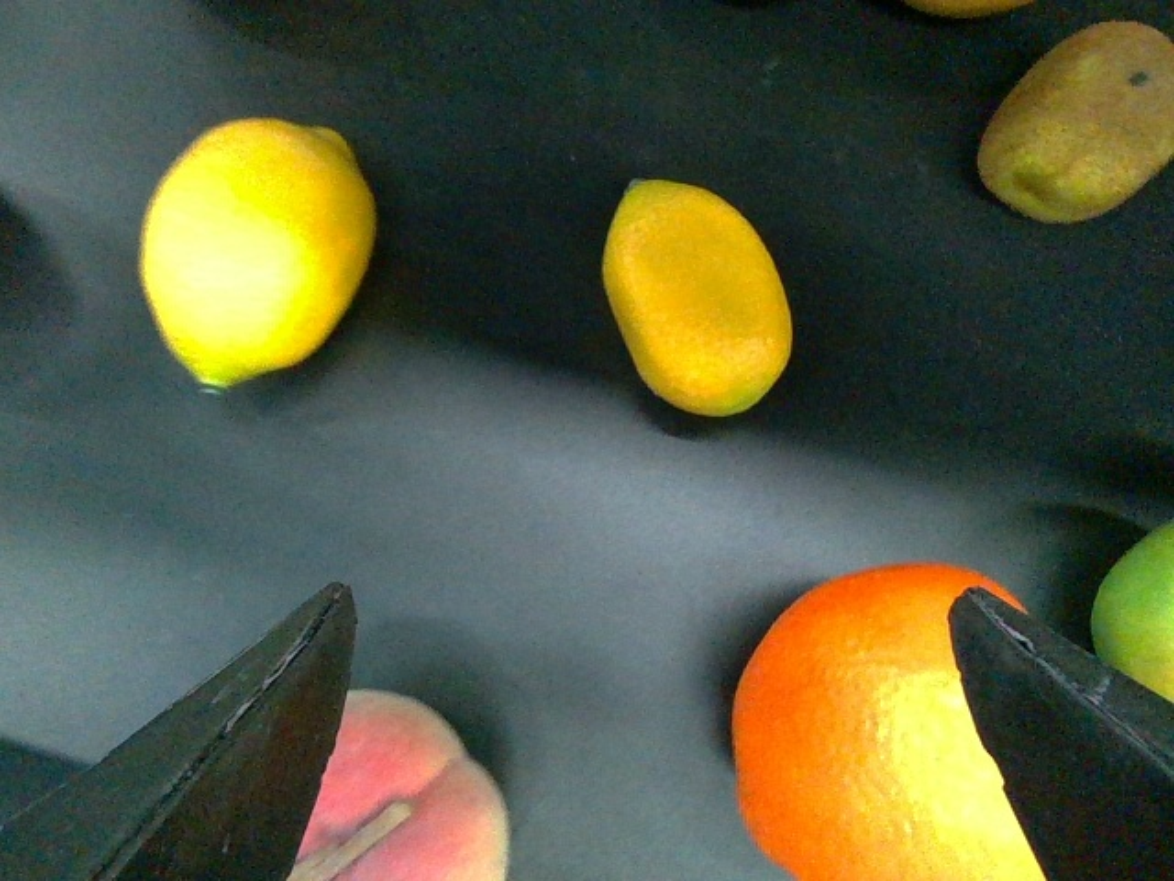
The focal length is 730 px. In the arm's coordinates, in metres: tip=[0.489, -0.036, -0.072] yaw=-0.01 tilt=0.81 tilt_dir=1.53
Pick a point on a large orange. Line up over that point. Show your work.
Large orange: pixel (870, 780)
Spot straight below the gripper: (592, 642)
Gap right in the image ~ 0.061 m
Gap up in the image ~ -0.032 m
Image right, in the arm's axes = (cos(yaw), sin(yaw)) = (cos(-0.01), sin(-0.01)) = (1.000, -0.010)
Image up, in the arm's axes = (-sin(yaw), cos(yaw)) = (0.010, 1.000)
Move = gap right * image right + gap up * image up = 0.061 * (1.000, -0.010) + (-0.032) * (0.010, 1.000) = (0.061, -0.033) m
Goal = tip + move = (0.489, -0.036) + (0.061, -0.033) = (0.550, -0.069) m
Length of the move = sqrt(0.061**2 + (-0.033)**2) = 0.069 m
Lined up to begin with (within 0.02 m)? 0.069 >= 0.02, so no
